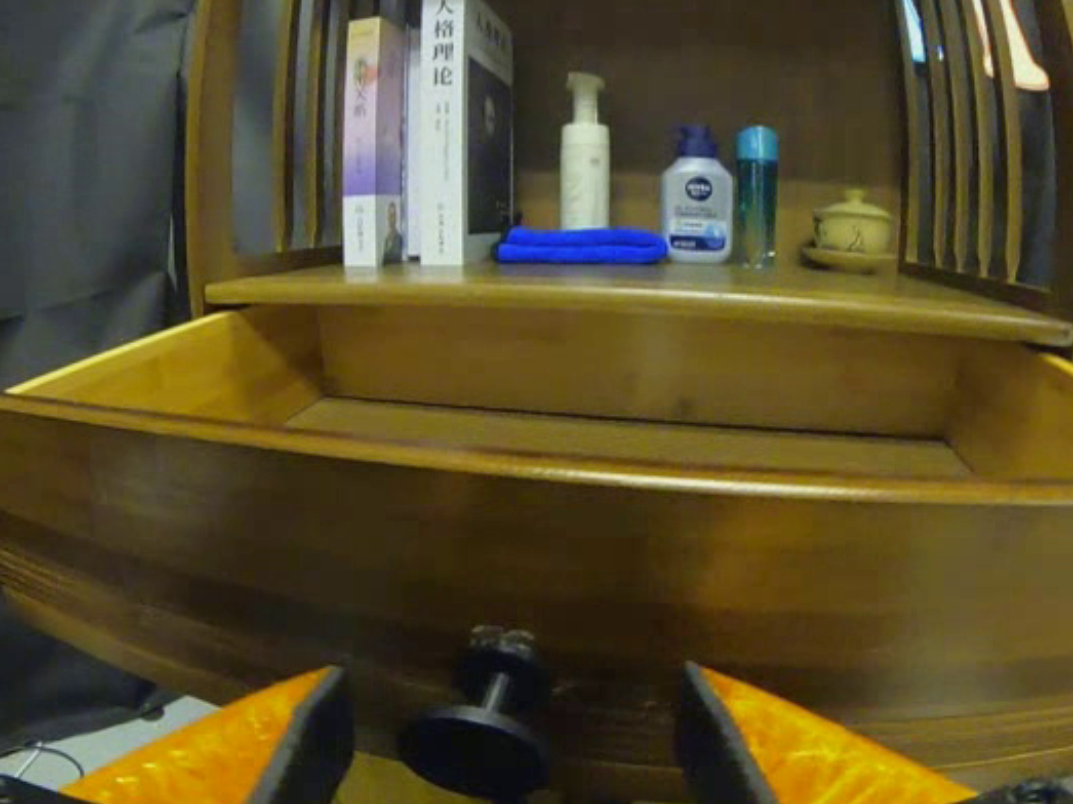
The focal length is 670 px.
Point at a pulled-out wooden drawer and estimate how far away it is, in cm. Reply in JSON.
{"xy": [868, 515], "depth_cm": 13.3}
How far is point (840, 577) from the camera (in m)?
0.141
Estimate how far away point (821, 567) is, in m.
0.140
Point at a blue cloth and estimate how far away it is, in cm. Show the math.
Position in the image: (530, 243)
Edges: (499, 244), (665, 246)
Apparent size = sqrt((665 - 499)**2 + (246 - 244)**2) = 166 px
Real size ~ 13.4 cm
Depth = focal length * real size / apparent size = 670 * 13.4 / 166 = 54.1 cm
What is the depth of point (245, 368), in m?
0.418
